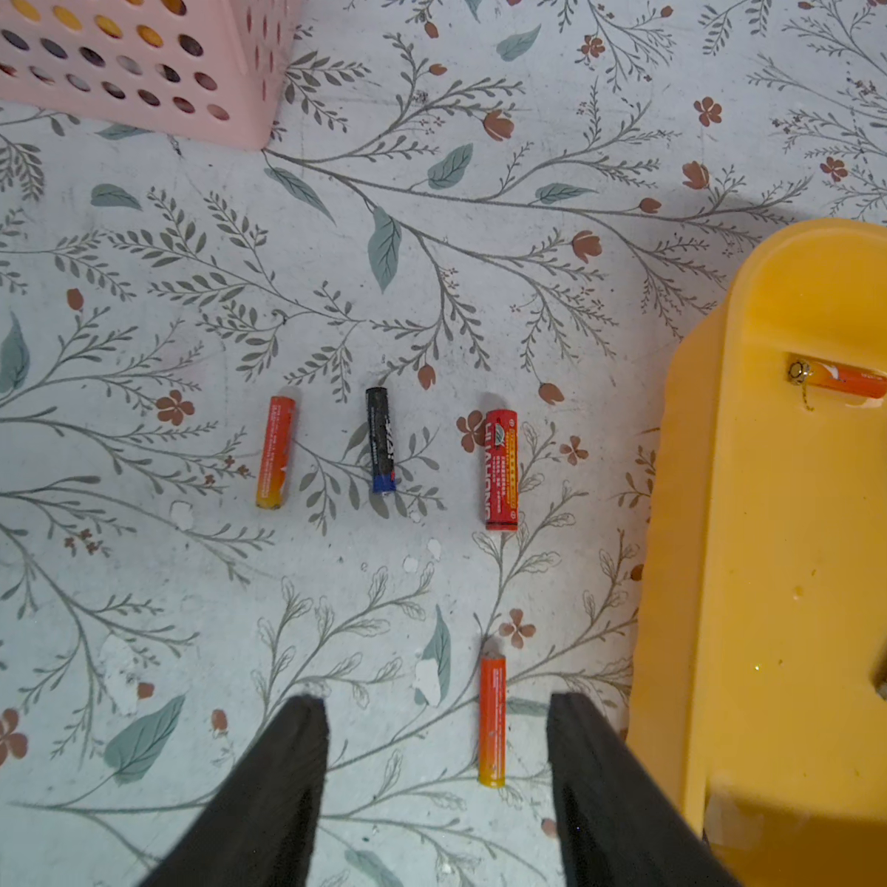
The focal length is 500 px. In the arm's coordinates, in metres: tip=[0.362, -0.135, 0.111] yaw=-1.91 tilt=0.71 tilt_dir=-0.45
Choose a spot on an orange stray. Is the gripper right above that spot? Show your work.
Orange stray: pixel (492, 721)
Spot straight below the gripper: (425, 638)
Error right in the image ≈ 0.025 m
Error up in the image ≈ -0.027 m
Image right, in the arm's axes = (cos(yaw), sin(yaw)) = (cos(-1.91), sin(-1.91)) = (-0.333, -0.943)
Image up, in the arm's axes = (-sin(yaw), cos(yaw)) = (0.943, -0.333)
Move = error right × image right + error up × image up = 0.025 × (-0.333, -0.943) + (-0.027) × (0.943, -0.333) = (-0.034, -0.015) m
Goal = tip + move = (0.362, -0.135) + (-0.034, -0.015) = (0.328, -0.150) m
Length of the move = √((-0.034)² + (-0.015)²) = 0.037 m
Lined up (within 0.02 m)? 0.037 ≥ 0.02, so no
